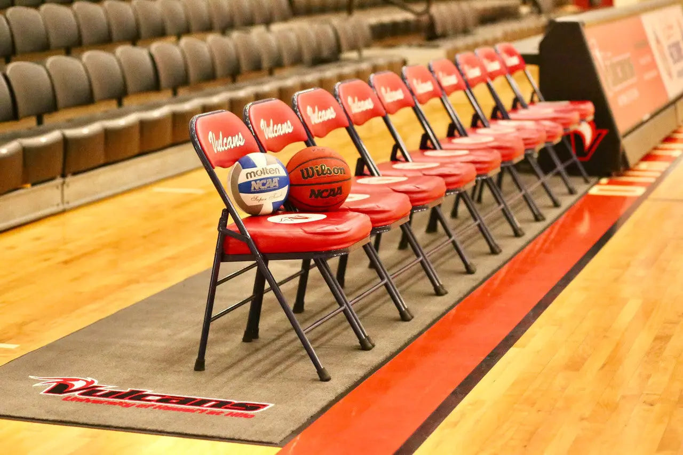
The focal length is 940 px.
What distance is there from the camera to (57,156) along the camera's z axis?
18.8 feet

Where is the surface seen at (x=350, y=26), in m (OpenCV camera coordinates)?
(0.10, -2.11, 9.89)

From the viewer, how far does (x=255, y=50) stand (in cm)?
835

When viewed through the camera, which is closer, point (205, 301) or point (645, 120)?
point (205, 301)

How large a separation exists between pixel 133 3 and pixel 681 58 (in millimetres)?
4759

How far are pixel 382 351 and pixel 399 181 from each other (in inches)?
38.7

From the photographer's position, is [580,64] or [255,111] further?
[580,64]

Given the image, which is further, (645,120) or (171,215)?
(645,120)

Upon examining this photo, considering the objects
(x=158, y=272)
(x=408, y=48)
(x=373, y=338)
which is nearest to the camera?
(x=373, y=338)

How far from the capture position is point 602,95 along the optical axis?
6.50 metres

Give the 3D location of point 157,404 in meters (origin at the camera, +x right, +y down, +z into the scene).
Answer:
(-0.59, 0.57, 3.02)

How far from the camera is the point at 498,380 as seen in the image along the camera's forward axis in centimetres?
317

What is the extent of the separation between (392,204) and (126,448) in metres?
1.46

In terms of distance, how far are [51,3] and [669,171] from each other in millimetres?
4595

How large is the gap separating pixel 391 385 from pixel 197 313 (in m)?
1.13

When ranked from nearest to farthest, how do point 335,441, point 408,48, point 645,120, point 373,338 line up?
point 335,441, point 373,338, point 645,120, point 408,48

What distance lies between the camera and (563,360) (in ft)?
10.9

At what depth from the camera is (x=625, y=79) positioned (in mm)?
6918

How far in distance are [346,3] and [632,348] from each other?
8.86 m

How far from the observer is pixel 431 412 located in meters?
2.94

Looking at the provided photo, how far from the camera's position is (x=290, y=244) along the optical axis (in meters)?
3.20

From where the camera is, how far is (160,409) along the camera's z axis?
2.97 m

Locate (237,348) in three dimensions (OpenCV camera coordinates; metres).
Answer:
(-0.39, 0.45, 3.53)
